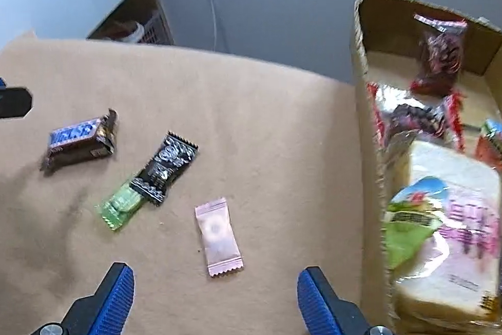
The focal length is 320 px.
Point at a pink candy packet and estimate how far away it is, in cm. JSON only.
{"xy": [224, 258], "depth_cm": 19.5}
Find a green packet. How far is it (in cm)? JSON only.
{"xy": [118, 209], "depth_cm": 21.9}
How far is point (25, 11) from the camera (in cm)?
38.4
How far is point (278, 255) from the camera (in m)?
0.194
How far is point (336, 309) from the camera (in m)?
0.083
